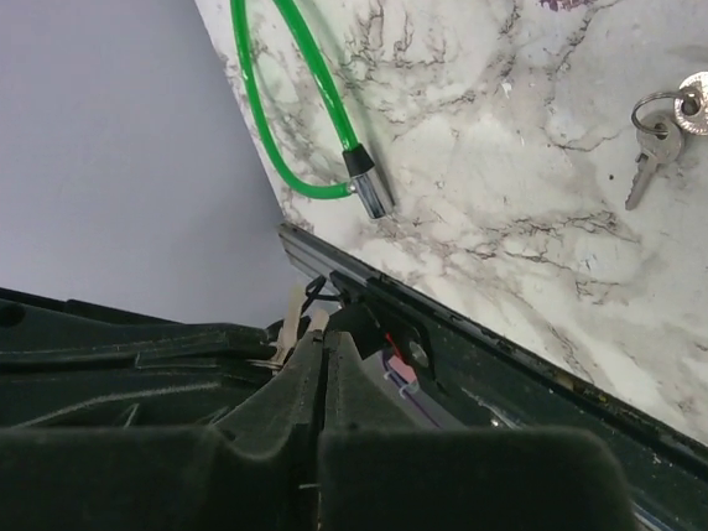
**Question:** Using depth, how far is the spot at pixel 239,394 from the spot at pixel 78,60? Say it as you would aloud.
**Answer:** Sixty-four centimetres

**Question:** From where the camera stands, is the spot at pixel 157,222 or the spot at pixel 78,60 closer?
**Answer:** The spot at pixel 78,60

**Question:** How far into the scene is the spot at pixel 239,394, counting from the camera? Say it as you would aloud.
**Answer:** Twelve centimetres

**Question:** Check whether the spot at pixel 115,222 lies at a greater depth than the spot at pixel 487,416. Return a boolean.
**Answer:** True

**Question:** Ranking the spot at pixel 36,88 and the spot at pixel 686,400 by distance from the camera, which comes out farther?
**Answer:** The spot at pixel 36,88

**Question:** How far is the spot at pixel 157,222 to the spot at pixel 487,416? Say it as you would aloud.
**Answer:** Fifty-two centimetres

